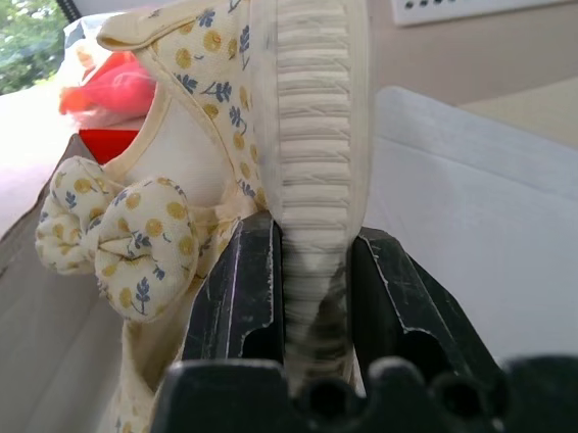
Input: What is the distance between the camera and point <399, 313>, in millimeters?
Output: 64 millimeters.
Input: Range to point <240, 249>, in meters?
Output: 0.07 meters.
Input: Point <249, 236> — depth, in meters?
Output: 0.08 meters.
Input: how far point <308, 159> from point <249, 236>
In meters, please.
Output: 0.02 meters.
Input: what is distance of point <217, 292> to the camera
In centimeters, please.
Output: 7 centimeters.
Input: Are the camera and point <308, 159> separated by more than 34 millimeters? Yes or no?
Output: Yes.
